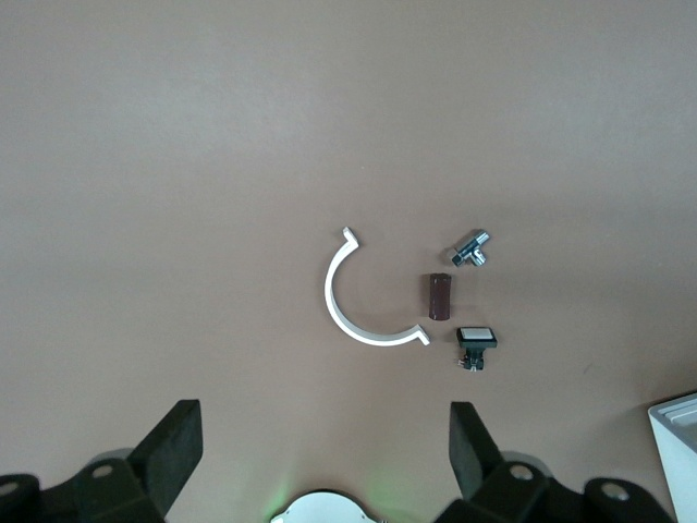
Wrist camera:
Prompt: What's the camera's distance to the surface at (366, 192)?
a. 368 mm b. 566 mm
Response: b.

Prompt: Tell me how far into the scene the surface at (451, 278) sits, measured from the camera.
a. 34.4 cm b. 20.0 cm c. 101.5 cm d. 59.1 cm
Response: d.

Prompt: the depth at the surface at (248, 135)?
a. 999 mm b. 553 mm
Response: b.

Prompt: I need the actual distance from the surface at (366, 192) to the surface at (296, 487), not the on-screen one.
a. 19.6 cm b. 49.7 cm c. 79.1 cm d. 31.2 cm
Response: b.

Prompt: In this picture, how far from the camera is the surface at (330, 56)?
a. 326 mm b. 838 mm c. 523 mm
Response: c.

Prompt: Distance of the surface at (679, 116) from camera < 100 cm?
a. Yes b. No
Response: a.

